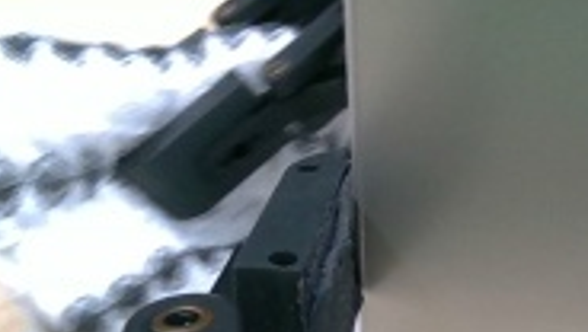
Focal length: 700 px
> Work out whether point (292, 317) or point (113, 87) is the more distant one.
point (113, 87)
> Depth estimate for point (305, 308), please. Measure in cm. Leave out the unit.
7.7
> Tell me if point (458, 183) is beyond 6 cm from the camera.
Yes
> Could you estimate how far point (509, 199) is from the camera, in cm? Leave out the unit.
7.6
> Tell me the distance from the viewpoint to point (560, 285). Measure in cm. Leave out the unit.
8.3
